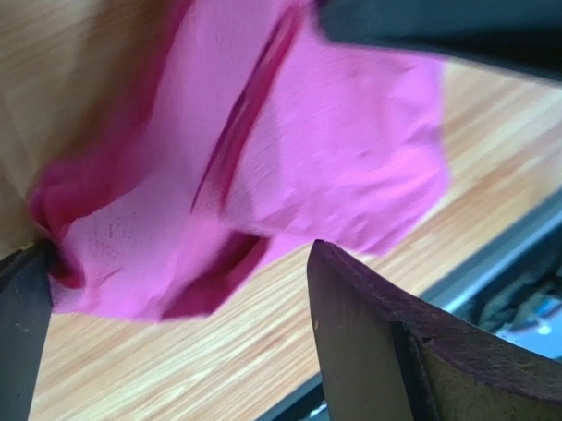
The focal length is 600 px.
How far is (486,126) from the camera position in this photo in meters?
0.278

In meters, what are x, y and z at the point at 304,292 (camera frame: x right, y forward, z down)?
(0.008, 0.257, 0.034)

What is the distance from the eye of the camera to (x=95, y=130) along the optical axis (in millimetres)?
134

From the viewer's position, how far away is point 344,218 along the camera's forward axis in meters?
0.199

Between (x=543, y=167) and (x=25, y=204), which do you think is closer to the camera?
(x=25, y=204)

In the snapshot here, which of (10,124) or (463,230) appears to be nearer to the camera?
(10,124)

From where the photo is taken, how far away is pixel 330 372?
5.08 inches

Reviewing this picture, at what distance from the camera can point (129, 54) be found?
12.9cm

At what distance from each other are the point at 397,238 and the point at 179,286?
87 mm

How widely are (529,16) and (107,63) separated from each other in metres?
0.092

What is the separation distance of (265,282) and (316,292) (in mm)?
90

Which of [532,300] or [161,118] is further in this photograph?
[532,300]

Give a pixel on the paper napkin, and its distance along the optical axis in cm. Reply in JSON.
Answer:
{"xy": [248, 172], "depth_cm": 15.9}

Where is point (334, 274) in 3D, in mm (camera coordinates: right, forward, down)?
(10, 127, 13)

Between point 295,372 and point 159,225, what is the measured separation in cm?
17.0

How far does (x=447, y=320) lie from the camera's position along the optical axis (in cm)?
10.0

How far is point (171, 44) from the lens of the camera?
0.429 feet

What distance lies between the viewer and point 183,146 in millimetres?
144
